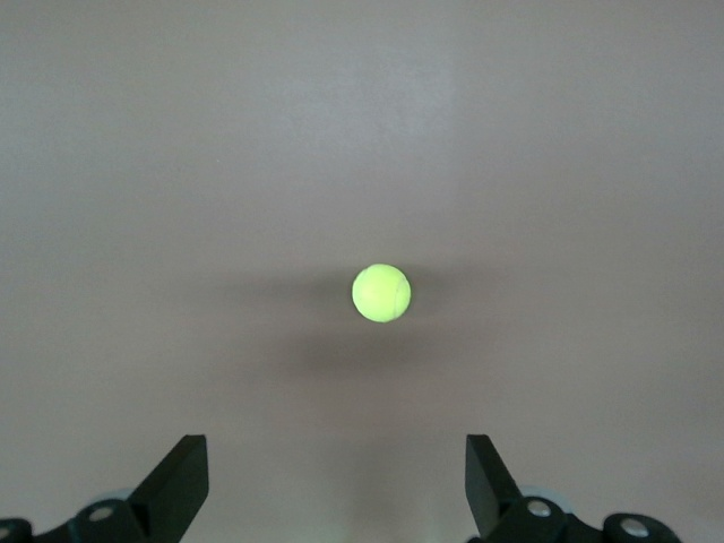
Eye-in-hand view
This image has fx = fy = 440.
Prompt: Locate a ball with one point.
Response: <381, 292>

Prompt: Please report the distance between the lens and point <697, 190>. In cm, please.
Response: 50.5 cm.

